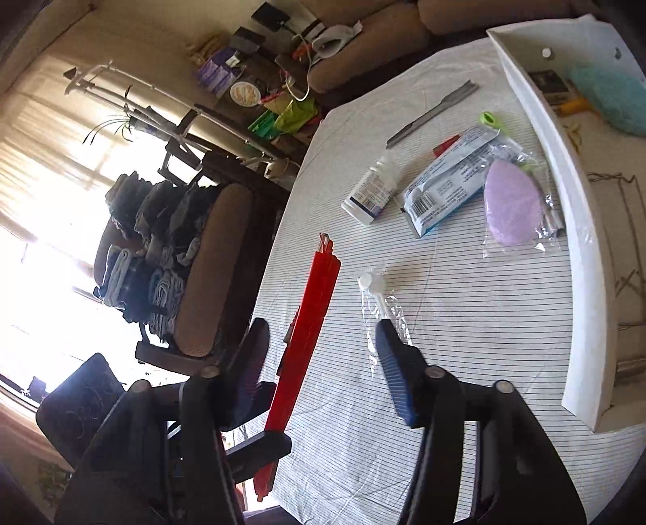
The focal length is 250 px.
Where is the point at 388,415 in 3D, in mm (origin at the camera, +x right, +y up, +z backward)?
(71, -163, -219)

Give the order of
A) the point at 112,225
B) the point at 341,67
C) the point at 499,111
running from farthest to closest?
the point at 112,225, the point at 341,67, the point at 499,111

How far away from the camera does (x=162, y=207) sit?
929mm

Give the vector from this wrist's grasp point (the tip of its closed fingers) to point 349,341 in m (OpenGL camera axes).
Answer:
(0.034, -0.063, -0.166)

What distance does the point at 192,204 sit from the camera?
946mm

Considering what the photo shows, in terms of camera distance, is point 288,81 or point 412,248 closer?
point 412,248

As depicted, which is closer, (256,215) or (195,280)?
(195,280)

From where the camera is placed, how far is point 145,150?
119.0cm

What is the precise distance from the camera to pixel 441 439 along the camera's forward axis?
47 mm

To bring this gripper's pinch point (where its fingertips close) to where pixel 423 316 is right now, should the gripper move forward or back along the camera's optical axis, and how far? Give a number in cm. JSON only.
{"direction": "forward", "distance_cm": 10.9}

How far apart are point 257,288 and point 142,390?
949 millimetres

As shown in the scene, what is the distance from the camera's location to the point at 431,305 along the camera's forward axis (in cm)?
23.7

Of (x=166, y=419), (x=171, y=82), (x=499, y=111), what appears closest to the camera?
(x=166, y=419)

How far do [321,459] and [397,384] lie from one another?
26.8cm

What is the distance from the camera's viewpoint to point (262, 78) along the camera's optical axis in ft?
4.512

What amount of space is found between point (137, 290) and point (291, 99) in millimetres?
1207

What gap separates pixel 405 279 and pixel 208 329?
0.805m

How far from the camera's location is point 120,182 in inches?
34.51

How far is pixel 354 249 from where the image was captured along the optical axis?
13.67 inches

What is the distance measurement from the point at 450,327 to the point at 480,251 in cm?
8.2

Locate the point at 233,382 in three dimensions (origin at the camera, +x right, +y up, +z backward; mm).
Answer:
(-31, -43, -78)

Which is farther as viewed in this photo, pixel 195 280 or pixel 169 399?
pixel 195 280

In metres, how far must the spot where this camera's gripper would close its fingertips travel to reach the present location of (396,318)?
0.158

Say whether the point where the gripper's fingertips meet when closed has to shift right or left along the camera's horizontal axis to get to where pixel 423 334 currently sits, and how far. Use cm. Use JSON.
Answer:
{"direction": "right", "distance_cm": 10.3}

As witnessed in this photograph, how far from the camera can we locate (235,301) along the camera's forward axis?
923 millimetres

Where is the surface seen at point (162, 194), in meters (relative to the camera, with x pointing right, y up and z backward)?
(-0.717, 0.298, -0.940)

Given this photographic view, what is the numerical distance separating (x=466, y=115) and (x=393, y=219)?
20.1cm
